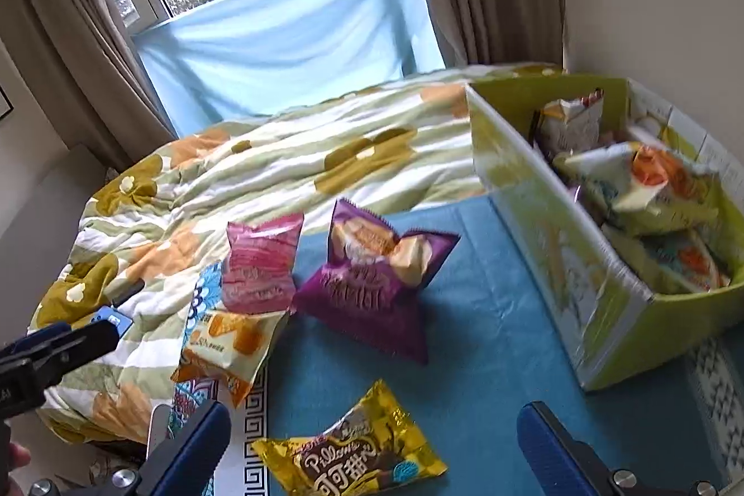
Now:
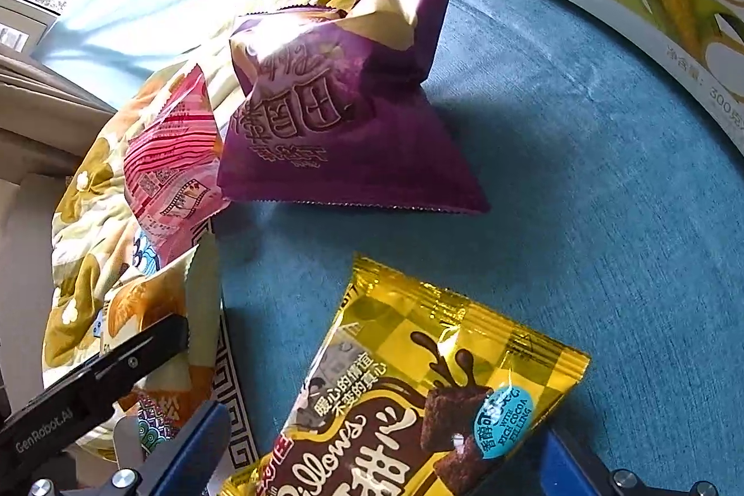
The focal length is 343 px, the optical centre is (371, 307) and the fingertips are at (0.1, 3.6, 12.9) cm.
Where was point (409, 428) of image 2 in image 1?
[372, 456]
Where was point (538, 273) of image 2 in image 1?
[438, 401]
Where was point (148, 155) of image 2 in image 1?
[256, 256]
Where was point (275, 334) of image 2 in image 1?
[301, 387]
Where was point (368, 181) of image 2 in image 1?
[378, 336]
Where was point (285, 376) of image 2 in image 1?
[301, 410]
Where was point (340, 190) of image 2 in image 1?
[362, 335]
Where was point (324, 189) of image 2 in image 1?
[354, 329]
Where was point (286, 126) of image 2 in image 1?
[352, 300]
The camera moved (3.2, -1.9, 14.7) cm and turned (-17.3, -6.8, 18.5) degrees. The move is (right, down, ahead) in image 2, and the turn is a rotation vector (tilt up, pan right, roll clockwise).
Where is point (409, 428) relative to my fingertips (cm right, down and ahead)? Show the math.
In image 1: (372, 456)
Lens distortion: too large to triangulate
Depth by eye ≈ 9.0 cm
Right of the camera = (x - centre x) * depth / focal length = (409 - 371) * 9.0 / 343 = 1.0 cm
Down from the camera = (y - centre y) * depth / focal length = (428 - 307) * 9.0 / 343 = 3.2 cm
Offset = (right, down, depth) - fingertips = (1.0, 3.2, 9.0) - (0.1, 3.6, 12.9) = (0.9, -0.4, -3.9) cm
Is that point where the fingertips would close? maybe
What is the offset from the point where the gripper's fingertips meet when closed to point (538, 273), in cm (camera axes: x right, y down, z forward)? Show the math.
In image 1: (438, 401)
Lens distortion: too large to triangulate
Depth by eye ≈ 11.1 cm
Right of the camera ≈ 5.9 cm
Down from the camera ≈ -1.2 cm
Offset = (right, down, depth) - fingertips = (5.9, -1.2, 11.1) - (0.1, 3.6, 12.9) = (5.8, -4.8, -1.8) cm
Is that point where the fingertips would close? no
